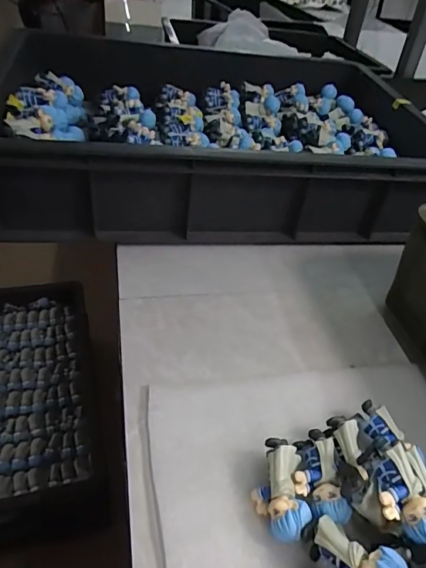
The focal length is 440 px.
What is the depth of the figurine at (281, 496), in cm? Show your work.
Opposite edges: (269, 437), (290, 542)
Real size ≈ 7.4 cm
Apparent size = √((290 - 269)² + (542 - 437)²) = 107 px
Depth = focal length × real size / apparent size = 440 × 7.4 / 107 = 30.4 cm
